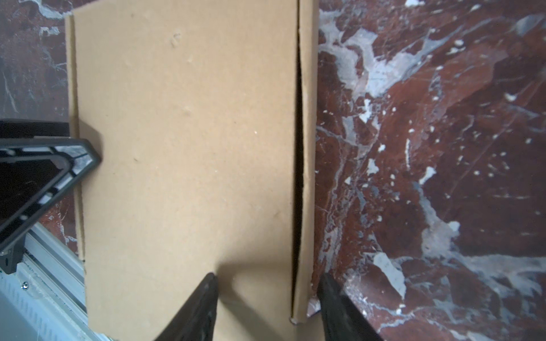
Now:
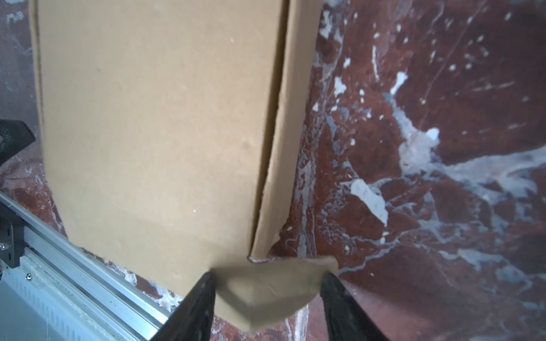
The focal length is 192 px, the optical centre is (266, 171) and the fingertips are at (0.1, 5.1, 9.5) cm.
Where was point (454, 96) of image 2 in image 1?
[475, 197]
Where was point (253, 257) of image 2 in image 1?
[295, 319]
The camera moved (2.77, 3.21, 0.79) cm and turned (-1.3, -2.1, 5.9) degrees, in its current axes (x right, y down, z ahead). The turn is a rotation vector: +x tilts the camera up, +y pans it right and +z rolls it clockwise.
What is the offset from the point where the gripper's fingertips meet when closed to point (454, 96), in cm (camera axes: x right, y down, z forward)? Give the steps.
Same point in image 1: (475, 197)
Lens distortion: small, but non-square pixels can throw off triangulation
Depth by eye ≈ 9.1 cm
Right of the camera ≈ 8.9 cm
Down from the camera ≈ -3.3 cm
From the fingertips = (right, down, depth) − fingertips = (8.9, -3.3, 9.1) − (0.1, 5.1, 9.5) = (8.8, -8.4, -0.4) cm
Between the fingers? no
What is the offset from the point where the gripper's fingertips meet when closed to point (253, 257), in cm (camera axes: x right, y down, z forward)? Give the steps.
Same point in image 1: (295, 319)
Lens distortion: small, but non-square pixels can throw off triangulation
Depth by eye ≈ 8.7 cm
Right of the camera ≈ -0.6 cm
Down from the camera ≈ 3.6 cm
From the fingertips = (right, down, depth) − fingertips = (-0.6, 3.6, 8.7) − (0.1, 5.1, 9.5) = (-0.7, -1.5, -0.8) cm
Between the fingers? maybe
